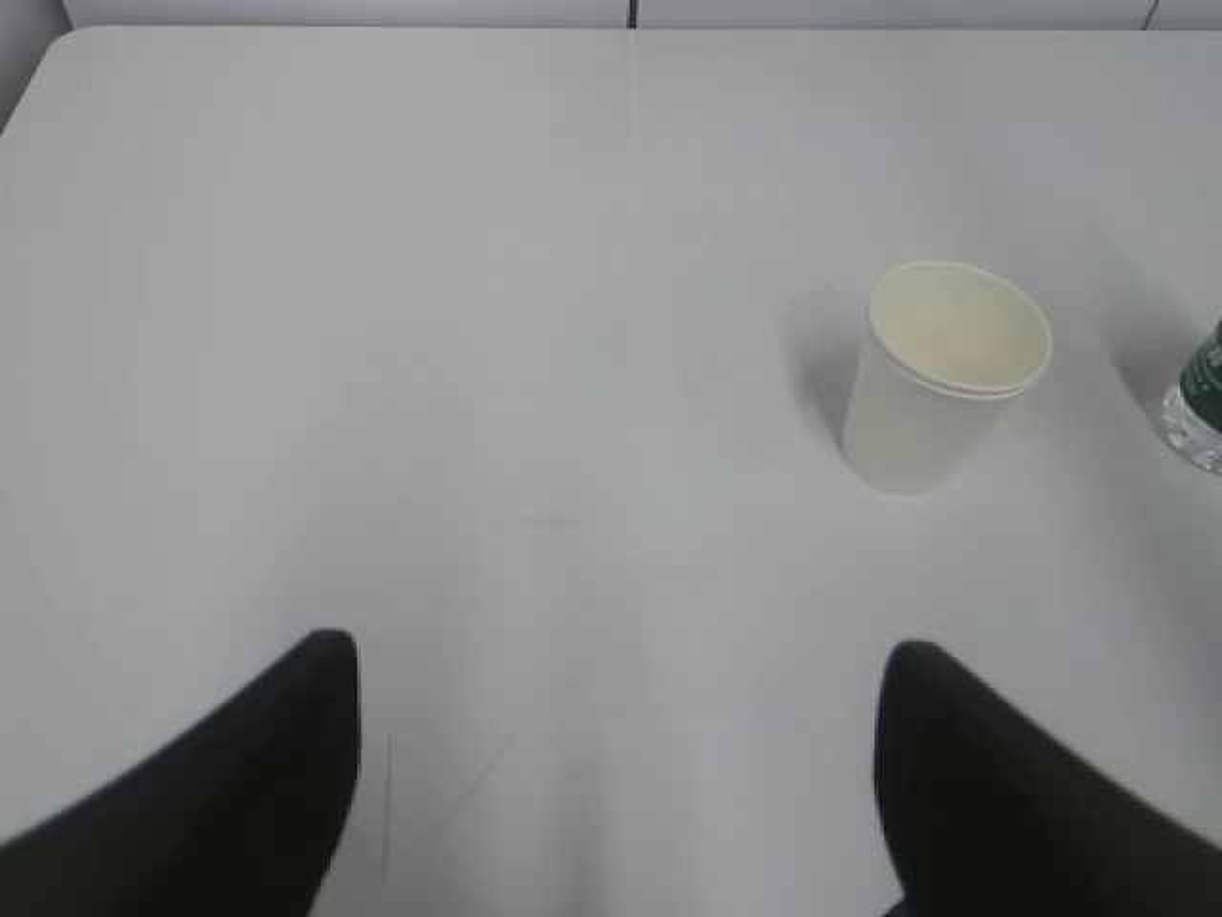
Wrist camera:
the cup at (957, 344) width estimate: 0.065 m.
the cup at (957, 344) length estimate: 0.098 m.
